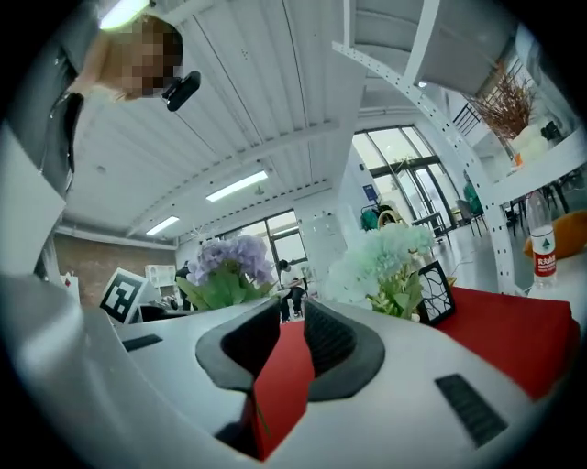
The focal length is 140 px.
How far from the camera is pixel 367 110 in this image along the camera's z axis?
315.9 cm

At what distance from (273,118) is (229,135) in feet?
2.148

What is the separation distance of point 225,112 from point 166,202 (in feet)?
7.115

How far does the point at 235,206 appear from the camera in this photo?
3.551 meters

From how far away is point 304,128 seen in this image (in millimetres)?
1859

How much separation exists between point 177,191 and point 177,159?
0.793 m

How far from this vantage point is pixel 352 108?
1.419 meters

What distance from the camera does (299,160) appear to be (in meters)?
2.544

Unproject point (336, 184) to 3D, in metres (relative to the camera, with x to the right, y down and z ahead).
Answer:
(1.066, -1.217, 3.378)

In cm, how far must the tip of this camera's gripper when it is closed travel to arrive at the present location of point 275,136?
236.3

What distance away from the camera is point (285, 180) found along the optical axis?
10.216 feet

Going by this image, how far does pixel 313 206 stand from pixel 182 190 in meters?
2.939

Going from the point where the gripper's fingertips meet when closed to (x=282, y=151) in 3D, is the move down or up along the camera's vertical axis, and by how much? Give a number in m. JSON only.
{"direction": "up", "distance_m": 1.452}

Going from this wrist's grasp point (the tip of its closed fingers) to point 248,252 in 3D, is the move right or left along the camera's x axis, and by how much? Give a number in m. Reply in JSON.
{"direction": "left", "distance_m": 0.048}

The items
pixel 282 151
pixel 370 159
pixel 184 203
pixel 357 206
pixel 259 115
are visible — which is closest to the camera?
pixel 259 115

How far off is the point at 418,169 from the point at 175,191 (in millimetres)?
6460

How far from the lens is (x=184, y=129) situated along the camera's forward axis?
1239 millimetres

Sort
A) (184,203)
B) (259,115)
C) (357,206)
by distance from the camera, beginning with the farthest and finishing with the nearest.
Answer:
(357,206) → (184,203) → (259,115)

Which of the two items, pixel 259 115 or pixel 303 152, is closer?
pixel 259 115

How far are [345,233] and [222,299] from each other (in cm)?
313.1

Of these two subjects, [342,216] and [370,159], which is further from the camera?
[370,159]

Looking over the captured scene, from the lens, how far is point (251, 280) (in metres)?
0.165

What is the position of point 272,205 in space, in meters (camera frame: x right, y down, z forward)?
(-0.596, -0.725, 3.749)

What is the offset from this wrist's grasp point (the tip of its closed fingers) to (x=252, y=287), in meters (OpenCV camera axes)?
(-0.046, 0.017, 0.059)

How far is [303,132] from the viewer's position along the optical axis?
1857mm

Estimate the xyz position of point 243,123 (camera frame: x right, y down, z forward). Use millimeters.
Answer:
(-679, -1452, 1509)
